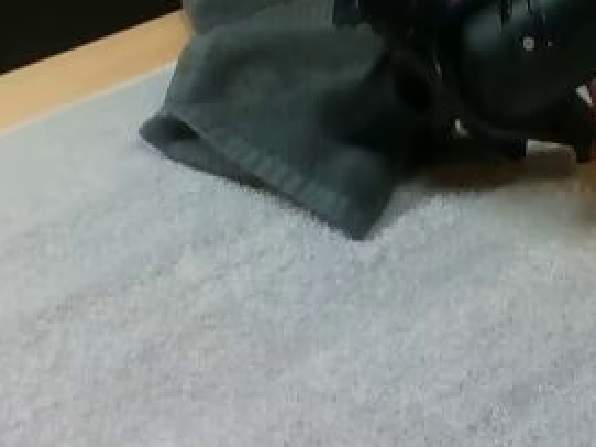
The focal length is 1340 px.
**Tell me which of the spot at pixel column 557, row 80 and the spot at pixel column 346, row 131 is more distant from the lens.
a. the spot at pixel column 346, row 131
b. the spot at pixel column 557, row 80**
a.

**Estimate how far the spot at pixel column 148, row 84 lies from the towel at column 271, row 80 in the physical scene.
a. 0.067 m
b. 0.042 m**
a.

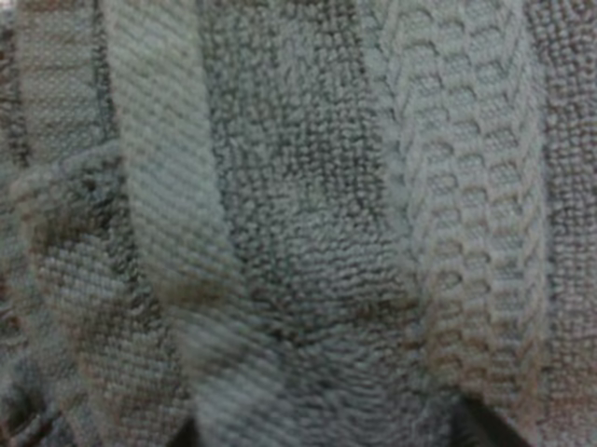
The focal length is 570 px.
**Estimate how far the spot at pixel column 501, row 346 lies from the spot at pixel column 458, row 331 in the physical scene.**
0.010 m

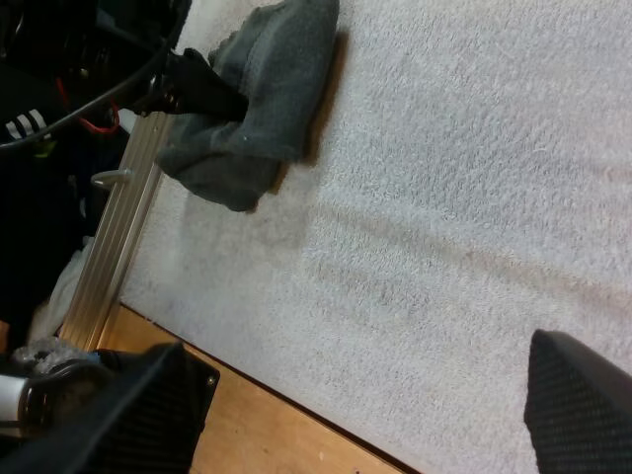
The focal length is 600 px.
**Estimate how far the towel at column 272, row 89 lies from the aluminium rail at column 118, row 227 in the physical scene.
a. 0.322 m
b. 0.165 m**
a.

